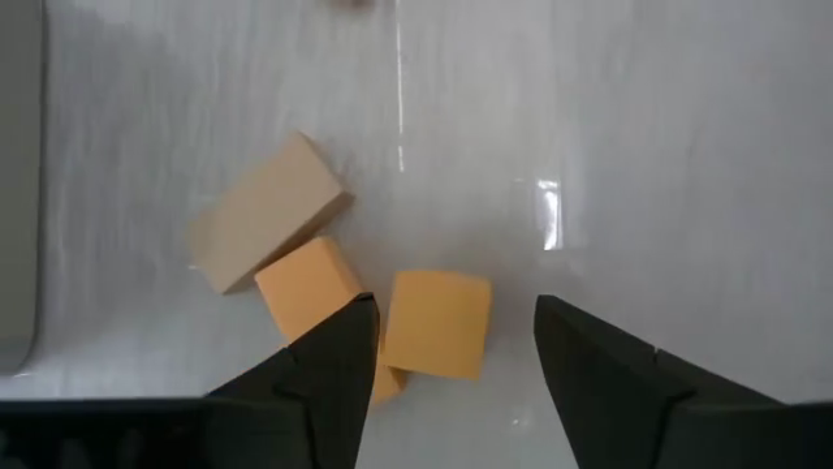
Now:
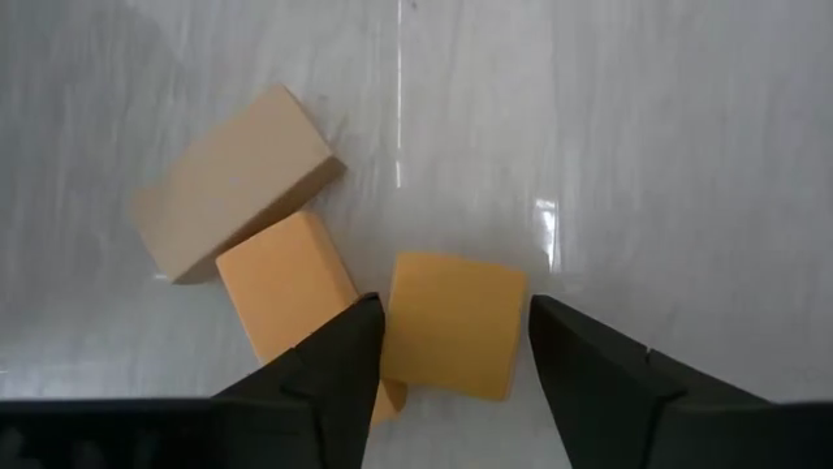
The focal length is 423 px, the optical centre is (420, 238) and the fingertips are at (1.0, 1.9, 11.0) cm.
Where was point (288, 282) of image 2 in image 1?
[313, 293]
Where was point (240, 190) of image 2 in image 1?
[270, 222]
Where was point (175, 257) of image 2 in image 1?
[221, 276]
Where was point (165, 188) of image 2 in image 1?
[211, 221]
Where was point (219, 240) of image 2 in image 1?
[255, 262]
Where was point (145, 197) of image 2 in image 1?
[195, 228]
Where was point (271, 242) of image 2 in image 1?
[297, 263]
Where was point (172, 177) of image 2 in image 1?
[216, 212]
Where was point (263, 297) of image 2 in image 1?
[294, 305]
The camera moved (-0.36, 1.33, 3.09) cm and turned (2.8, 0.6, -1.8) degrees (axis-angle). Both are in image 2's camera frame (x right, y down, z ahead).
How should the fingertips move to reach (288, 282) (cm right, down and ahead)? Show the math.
Match in image 1: (313, 293)
Lens distortion: small
With the camera's turn undone = (313, 293) rotated by (-2.8, -0.6, 1.8) degrees = (305, 311)
Shift in y = 311 - 282 = 29 px
Pixels from centre = 311 - 238 = 73 px
Depth = (focal length * move down - pixels from centre * move ahead) / shift = (423 * 1.33 - 73 * 3.09) / 29 = (562.59 - 225.57) / 29 = 337.02 / 29 = 11.6 cm
Right of the camera = (x - centre x) * depth / focal length = (288 - 420) * 11.6 / 423 = -3.6 cm
Down from the camera = (y - centre y) * depth / focal length = (282 - 238) * 11.6 / 423 = 1.2 cm
Offset = (right, down, depth) - fingertips = (-3.6, 1.2, 11.6) - (1.0, 1.9, 11.0) = (-4.6, -0.7, 0.6) cm
Would closing now pinch that exact spot? maybe
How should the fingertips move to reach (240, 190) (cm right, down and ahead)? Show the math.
Match in image 1: (270, 222)
Lens distortion: small
With the camera's turn undone = (270, 222) rotated by (-2.8, -0.6, 1.8) degrees = (265, 238)
Shift in y = 238 - 190 = 48 px
Pixels from centre = 238 - 238 = 0 px
Depth = (focal length * move down - pixels from centre * move ahead) / shift = (423 * 1.33 - 0 * 3.09) / 48 = (562.59 - 0) / 48 = 562.59 / 48 = 11.7 cm
Right of the camera = (x - centre x) * depth / focal length = (240 - 420) * 11.7 / 423 = -5.0 cm
Down from the camera = (y - centre y) * depth / focal length = (190 - 238) * 11.7 / 423 = -1.3 cm
Offset = (right, down, depth) - fingertips = (-5.0, -1.3, 11.7) - (1.0, 1.9, 11.0) = (-6.0, -3.2, 0.7) cm
Would closing now pinch that exact spot? no
